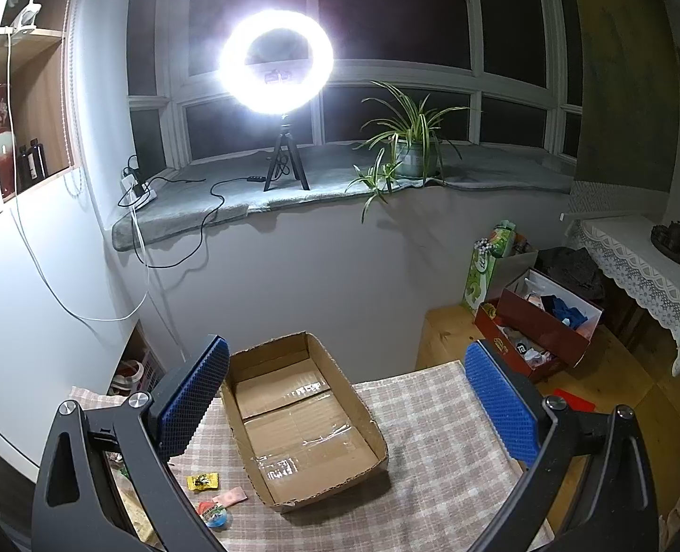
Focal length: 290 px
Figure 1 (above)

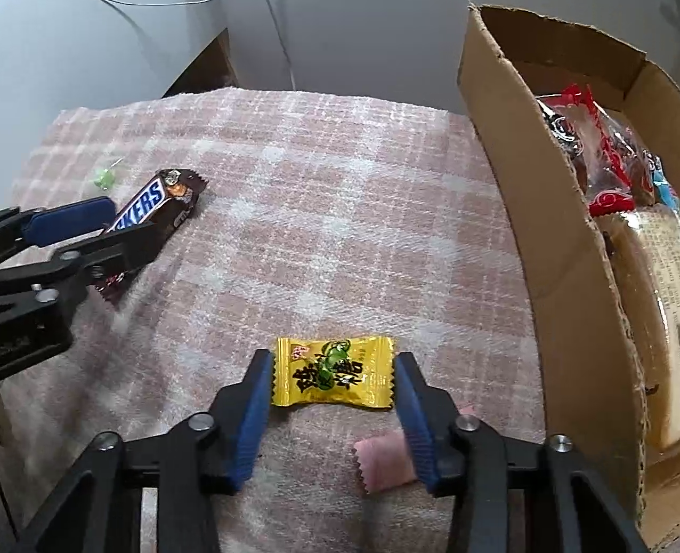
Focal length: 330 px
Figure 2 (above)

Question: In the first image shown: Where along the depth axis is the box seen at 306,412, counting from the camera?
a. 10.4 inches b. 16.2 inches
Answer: b. 16.2 inches

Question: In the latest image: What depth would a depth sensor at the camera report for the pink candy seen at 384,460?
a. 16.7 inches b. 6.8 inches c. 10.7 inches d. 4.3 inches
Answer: d. 4.3 inches

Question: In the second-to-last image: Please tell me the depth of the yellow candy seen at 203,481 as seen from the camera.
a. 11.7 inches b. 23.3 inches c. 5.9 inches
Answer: a. 11.7 inches

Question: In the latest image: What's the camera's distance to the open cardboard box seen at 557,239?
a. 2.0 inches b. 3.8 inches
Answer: b. 3.8 inches

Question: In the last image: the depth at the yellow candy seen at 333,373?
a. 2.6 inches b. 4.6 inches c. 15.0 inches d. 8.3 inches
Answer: b. 4.6 inches

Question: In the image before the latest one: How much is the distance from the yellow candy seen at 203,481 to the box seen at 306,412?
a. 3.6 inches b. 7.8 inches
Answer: b. 7.8 inches

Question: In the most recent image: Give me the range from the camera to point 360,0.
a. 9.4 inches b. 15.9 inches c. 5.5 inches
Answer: b. 15.9 inches

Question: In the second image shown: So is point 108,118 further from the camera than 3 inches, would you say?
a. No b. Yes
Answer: b. Yes

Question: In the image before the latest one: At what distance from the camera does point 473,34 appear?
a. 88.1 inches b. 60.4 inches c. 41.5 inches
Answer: c. 41.5 inches

